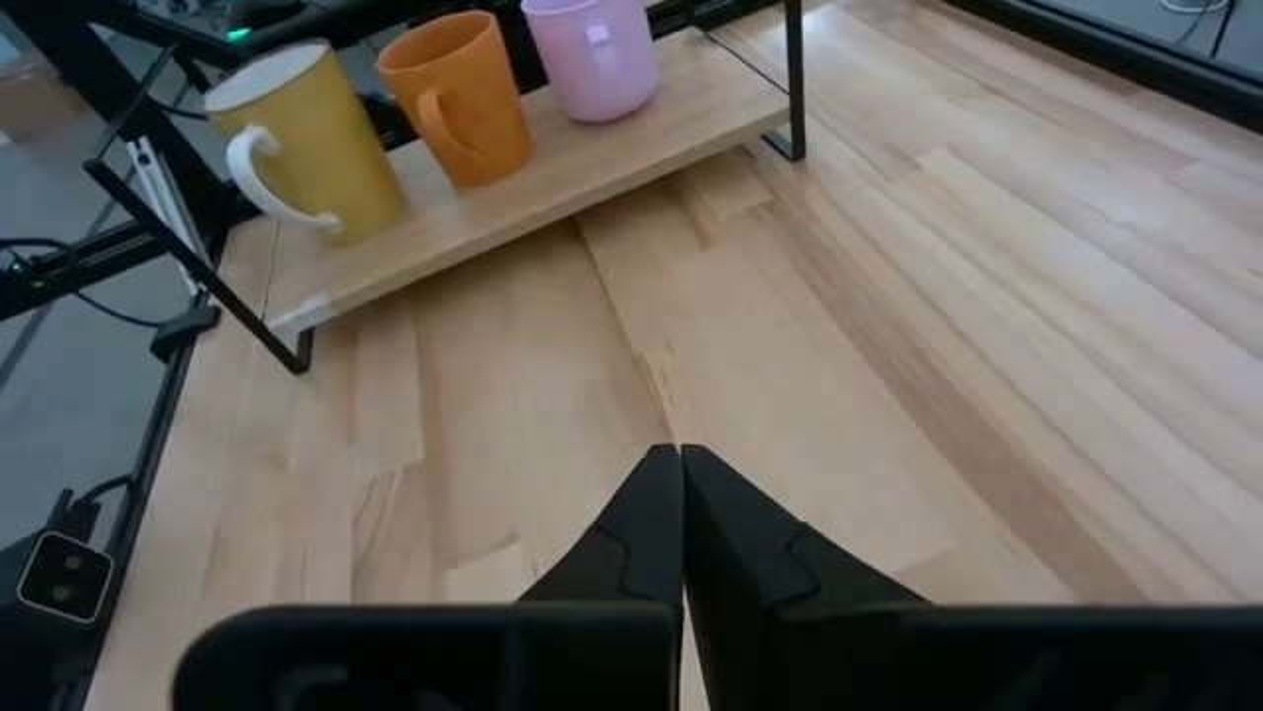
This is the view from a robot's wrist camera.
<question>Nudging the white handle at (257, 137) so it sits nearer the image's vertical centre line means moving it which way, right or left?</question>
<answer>Right.</answer>
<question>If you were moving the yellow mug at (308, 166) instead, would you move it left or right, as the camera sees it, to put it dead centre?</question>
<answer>Right.</answer>
